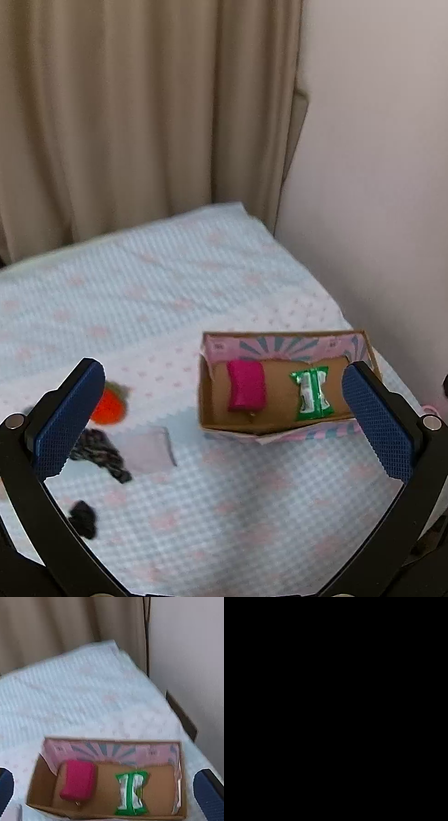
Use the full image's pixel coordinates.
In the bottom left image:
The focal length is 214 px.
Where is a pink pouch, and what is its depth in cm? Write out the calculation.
Position in the image: (77, 780)
Edges: (64, 780), (96, 785)
Size in the image = sqrt((96 - 64)^2 + (785 - 780)^2) = 32 px
Physical size ≈ 7.4 cm
Distance = focal length * physical size / size in the image = 214 * 7.4 / 32 = 49.5 cm
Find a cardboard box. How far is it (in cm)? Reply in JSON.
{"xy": [53, 810], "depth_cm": 36.8}
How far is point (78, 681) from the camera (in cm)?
73.9
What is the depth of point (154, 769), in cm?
48.4
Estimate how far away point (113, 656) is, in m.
0.800
